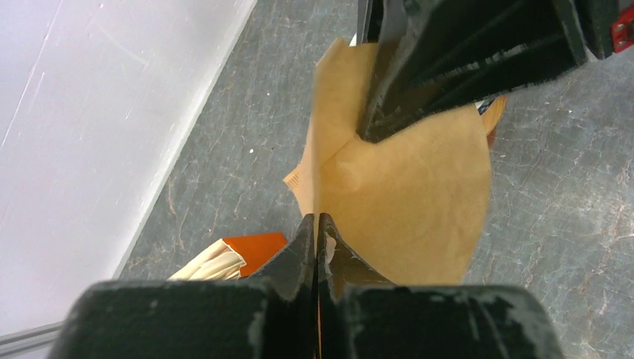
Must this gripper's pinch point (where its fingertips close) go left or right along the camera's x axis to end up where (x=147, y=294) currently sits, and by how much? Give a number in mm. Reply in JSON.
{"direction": "left", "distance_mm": 16}

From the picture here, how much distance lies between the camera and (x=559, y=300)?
336mm

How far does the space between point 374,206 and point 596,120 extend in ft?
1.11

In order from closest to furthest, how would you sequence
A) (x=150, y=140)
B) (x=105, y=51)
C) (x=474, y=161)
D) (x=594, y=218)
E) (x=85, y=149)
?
(x=474, y=161) → (x=594, y=218) → (x=105, y=51) → (x=85, y=149) → (x=150, y=140)

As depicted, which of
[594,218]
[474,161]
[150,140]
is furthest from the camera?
[150,140]

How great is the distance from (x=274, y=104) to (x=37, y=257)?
48.4 cm

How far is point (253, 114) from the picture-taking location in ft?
1.79

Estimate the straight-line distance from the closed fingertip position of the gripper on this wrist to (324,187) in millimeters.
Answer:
17

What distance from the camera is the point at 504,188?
1.211 ft

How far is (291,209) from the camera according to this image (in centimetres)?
49.2

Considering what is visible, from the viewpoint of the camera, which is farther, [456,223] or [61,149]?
[61,149]

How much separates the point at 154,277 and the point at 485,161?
0.65 meters

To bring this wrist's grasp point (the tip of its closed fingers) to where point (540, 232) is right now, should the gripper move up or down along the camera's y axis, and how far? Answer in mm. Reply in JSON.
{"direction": "down", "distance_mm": 38}

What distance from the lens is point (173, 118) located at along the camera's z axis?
603 mm

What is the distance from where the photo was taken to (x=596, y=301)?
32.3 centimetres

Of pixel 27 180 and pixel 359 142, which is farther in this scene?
pixel 27 180

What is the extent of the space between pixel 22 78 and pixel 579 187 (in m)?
0.68

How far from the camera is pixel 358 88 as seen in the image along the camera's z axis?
125mm

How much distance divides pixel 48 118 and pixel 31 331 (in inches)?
17.07

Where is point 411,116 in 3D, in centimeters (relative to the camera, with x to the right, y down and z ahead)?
(3.5, -2.5, 12.6)

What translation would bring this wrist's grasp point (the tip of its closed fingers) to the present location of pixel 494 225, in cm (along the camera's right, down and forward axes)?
(20.0, 3.3, 22.1)

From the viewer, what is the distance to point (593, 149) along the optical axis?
0.34 m

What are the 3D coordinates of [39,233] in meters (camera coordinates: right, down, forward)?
(-0.468, 0.088, 0.530)

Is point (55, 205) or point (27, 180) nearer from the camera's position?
point (27, 180)

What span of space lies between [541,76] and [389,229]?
0.08 m

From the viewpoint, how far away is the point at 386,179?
142mm

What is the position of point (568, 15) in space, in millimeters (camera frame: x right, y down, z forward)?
(63, -42, 82)
